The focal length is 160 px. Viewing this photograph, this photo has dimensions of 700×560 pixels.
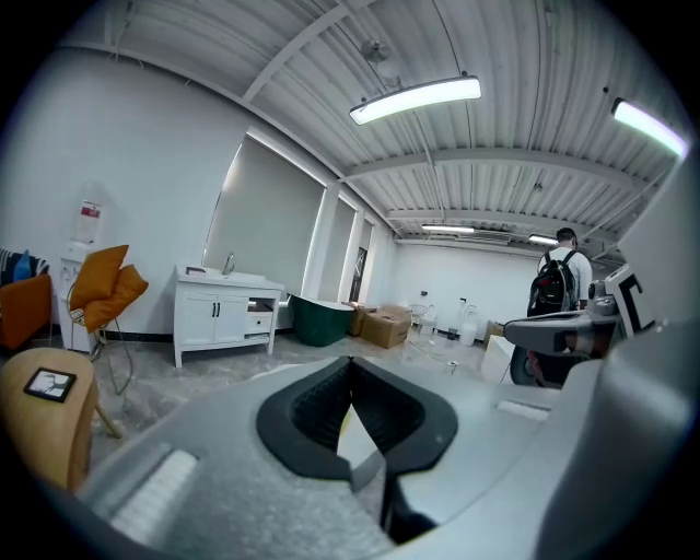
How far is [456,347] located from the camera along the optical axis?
2.832 metres

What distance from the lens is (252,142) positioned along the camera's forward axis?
1.442 metres

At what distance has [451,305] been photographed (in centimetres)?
371.4

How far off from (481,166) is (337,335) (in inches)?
118.05

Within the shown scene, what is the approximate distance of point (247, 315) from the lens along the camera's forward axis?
1.332 metres

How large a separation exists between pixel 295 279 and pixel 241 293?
1108 millimetres

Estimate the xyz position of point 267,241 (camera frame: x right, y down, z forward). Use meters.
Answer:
(-1.014, -0.465, 1.910)

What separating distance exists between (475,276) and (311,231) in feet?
12.675

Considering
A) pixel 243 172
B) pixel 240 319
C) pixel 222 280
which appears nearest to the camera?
pixel 222 280

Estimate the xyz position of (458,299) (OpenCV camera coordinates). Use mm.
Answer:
(2701, 509, 3640)

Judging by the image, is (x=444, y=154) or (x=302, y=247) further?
(x=302, y=247)

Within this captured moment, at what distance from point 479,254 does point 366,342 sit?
350.9 cm

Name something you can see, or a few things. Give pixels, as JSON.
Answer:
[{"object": "backpack", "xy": [561, 268]}]

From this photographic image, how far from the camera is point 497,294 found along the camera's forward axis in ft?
10.362

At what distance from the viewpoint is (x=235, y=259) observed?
64.50 inches

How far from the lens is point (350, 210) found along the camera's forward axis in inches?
119.20

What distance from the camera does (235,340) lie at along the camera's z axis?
1.260m

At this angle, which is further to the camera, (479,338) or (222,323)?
(479,338)
